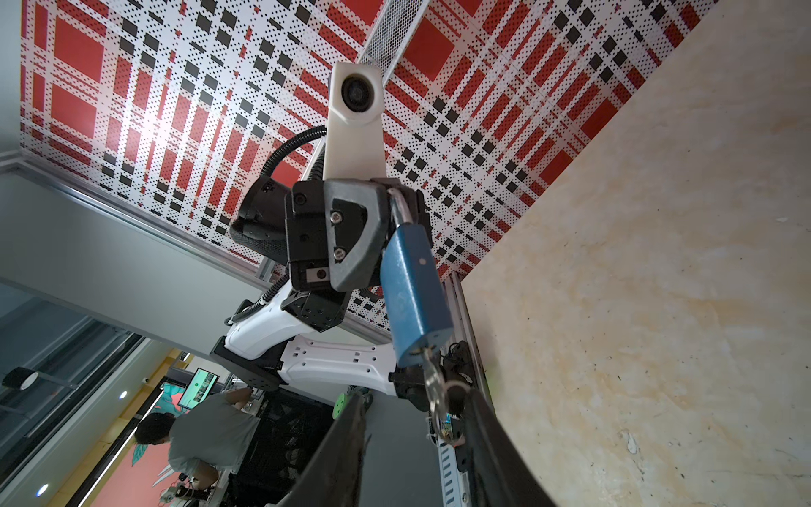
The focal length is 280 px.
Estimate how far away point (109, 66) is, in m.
0.516
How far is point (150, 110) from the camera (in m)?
0.553
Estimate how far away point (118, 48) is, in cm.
50.3
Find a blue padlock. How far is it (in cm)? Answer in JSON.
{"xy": [420, 323], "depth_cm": 9.0}
